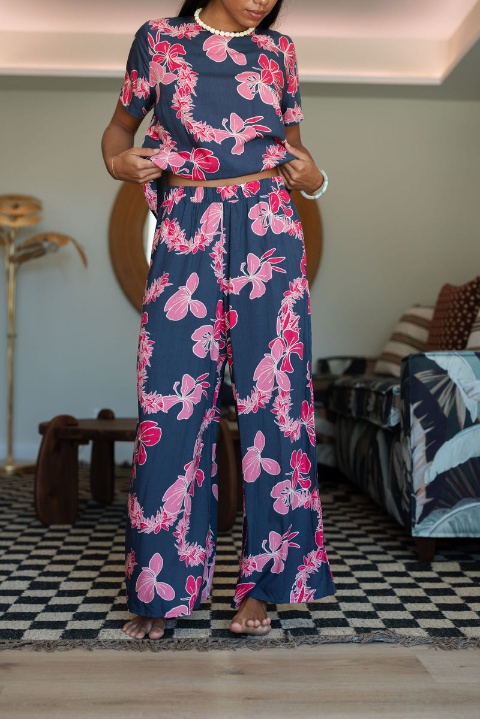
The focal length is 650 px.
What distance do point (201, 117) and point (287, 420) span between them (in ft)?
2.12

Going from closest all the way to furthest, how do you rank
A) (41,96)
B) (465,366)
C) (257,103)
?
(257,103), (465,366), (41,96)

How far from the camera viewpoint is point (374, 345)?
410 cm

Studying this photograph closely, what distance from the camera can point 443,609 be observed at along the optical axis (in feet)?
5.01

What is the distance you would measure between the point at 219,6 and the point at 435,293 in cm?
301

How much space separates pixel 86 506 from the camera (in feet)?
9.00

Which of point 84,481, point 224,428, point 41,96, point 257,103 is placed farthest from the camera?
point 41,96

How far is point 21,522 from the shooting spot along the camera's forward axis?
95.6 inches

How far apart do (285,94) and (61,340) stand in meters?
2.90

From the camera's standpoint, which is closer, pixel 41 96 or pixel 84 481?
pixel 84 481

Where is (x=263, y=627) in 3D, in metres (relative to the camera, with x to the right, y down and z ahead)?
(0.05, 0.55, 1.34)

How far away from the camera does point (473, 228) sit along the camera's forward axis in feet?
13.5

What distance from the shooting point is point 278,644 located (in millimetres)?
1302

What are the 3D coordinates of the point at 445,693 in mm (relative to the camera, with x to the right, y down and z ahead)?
(349, 567, 1105)

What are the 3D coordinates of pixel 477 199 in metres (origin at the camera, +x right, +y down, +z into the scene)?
(1.49, -1.01, 4.11)

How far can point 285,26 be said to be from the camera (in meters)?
3.78

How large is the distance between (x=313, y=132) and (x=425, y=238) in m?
0.97

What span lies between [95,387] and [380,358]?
5.74 feet

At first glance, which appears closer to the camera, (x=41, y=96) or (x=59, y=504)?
(x=59, y=504)

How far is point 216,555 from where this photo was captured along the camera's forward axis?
2016 millimetres

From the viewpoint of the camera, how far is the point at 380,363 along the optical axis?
3.50 metres

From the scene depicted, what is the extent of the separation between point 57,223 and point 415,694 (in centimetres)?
356

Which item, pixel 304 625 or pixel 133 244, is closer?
pixel 304 625
